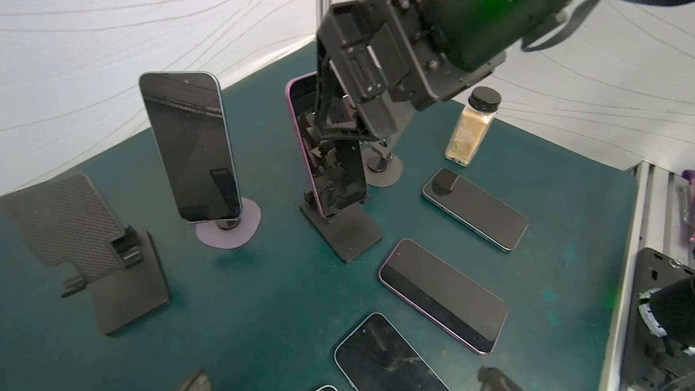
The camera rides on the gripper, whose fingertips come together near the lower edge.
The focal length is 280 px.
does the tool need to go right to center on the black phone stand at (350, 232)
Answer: Yes.
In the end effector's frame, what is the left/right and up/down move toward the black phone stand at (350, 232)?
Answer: 1.3cm right, then 8.6cm down.
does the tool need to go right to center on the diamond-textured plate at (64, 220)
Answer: No.
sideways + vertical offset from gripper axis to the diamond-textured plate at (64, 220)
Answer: 25.7cm left, then 2.2cm down.
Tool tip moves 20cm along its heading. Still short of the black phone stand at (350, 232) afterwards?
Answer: Yes.
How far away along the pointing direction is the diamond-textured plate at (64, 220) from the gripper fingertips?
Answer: Approximately 17.5cm.
